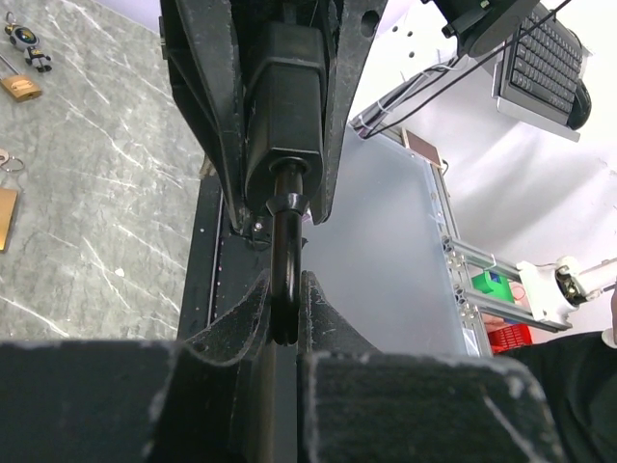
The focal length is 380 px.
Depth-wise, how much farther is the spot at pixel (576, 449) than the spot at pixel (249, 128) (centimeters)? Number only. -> 62.1
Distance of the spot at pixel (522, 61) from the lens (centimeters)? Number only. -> 58.9
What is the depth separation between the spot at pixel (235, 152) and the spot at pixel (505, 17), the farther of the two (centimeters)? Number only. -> 23.2
